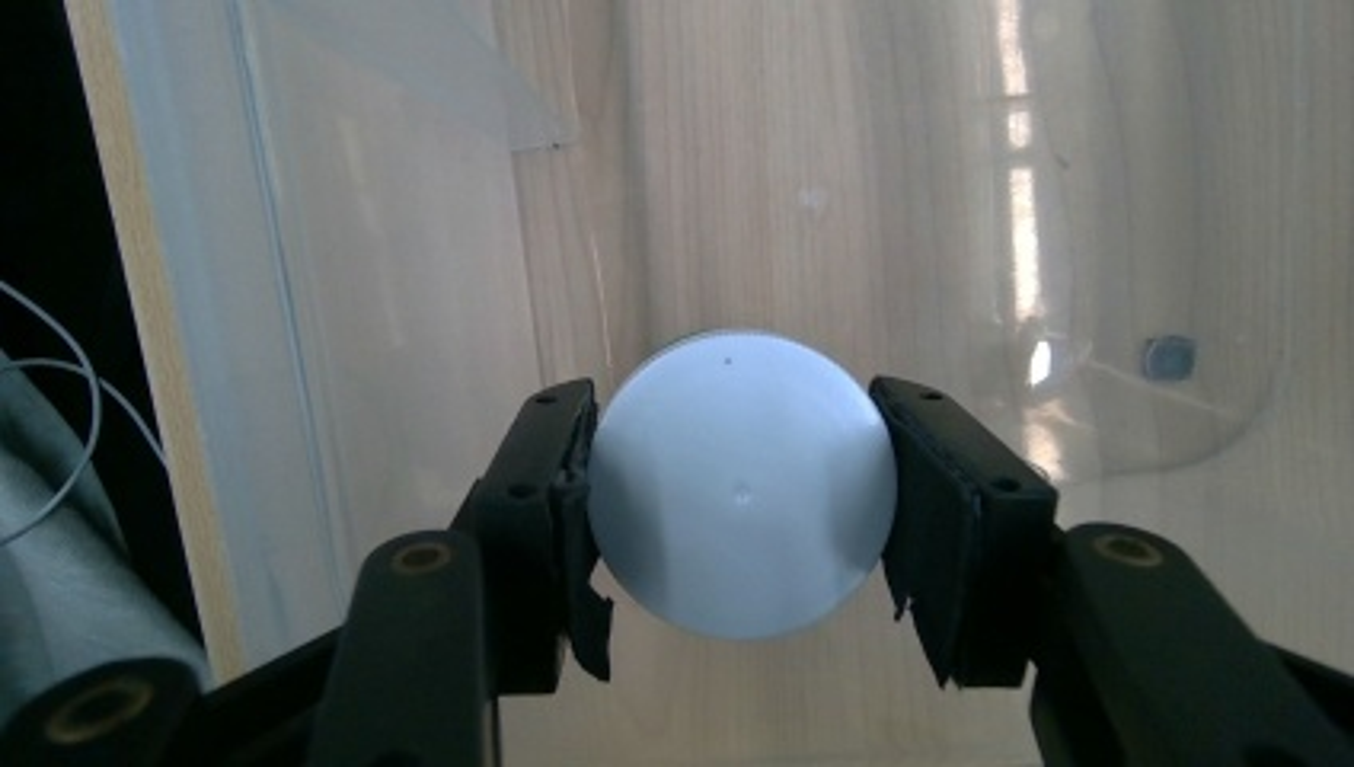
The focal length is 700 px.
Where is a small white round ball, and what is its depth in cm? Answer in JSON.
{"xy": [736, 484], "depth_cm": 8.8}
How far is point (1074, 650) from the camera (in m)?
0.065
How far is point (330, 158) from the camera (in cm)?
16.2
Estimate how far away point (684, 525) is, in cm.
8.8
